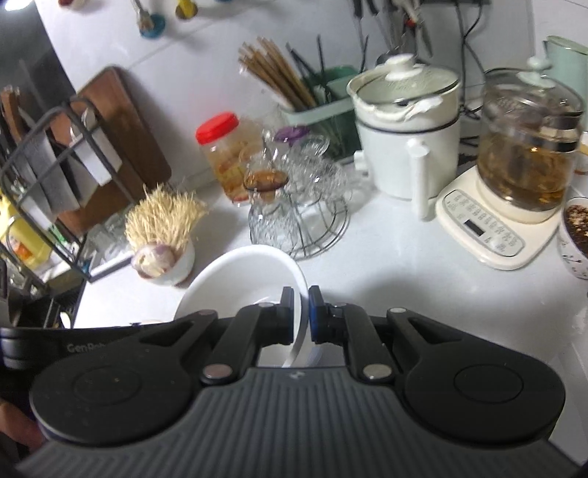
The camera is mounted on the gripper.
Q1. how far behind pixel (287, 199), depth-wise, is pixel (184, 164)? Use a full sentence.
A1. The distance from the camera to pixel (184, 164) minus the distance to pixel (287, 199) comes out to 22.7 centimetres.

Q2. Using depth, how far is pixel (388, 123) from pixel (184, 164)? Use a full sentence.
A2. Pixel (184, 164) lies at a distance from pixel (388, 123) of about 46.3 centimetres.

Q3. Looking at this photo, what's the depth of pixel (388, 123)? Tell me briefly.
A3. Measured from the camera, pixel (388, 123) is 33.0 centimetres away.

